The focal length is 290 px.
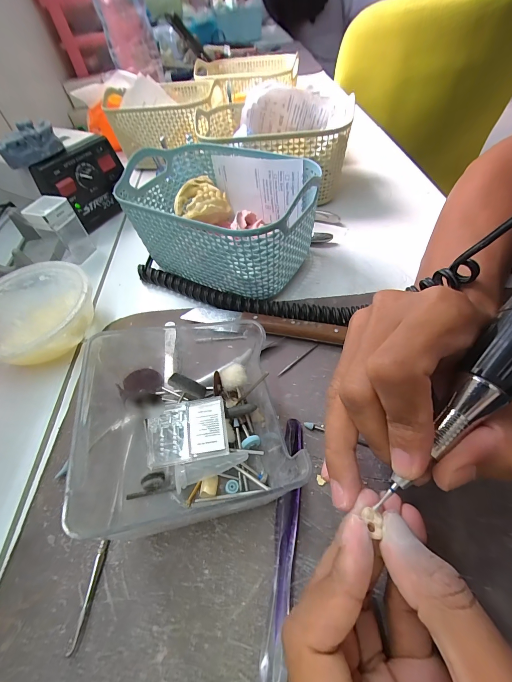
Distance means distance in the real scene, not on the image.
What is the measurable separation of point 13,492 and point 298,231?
0.922ft

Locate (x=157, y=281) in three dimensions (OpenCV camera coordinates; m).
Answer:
(-0.099, -0.061, 0.293)

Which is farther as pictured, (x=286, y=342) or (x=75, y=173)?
(x=75, y=173)

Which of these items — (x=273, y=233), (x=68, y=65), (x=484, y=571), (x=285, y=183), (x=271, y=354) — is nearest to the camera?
(x=484, y=571)

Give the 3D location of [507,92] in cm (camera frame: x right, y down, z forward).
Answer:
(60.7, -59.9, 70.0)

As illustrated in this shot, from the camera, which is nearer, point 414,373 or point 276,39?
point 414,373

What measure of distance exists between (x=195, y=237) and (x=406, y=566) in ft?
0.74

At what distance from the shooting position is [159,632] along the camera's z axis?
0.14m

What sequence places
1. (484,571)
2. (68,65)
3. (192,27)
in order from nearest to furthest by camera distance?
(484,571) < (68,65) < (192,27)

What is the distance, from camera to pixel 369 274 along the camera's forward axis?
0.924ft

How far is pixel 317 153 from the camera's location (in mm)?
304

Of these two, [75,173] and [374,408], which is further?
[75,173]

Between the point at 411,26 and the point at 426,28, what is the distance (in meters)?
0.03

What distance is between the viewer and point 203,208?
279 millimetres

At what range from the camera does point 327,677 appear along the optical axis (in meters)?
0.09

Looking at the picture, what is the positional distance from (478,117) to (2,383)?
3.592ft

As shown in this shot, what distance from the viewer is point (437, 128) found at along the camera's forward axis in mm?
744

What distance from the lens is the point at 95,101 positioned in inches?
19.00

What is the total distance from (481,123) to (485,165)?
0.73 meters

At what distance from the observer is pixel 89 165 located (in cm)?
33.7

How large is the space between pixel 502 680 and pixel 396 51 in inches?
35.63

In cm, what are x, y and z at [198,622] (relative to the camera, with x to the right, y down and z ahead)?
(-2.8, 13.7, 14.2)

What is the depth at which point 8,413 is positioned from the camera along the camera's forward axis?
225 millimetres
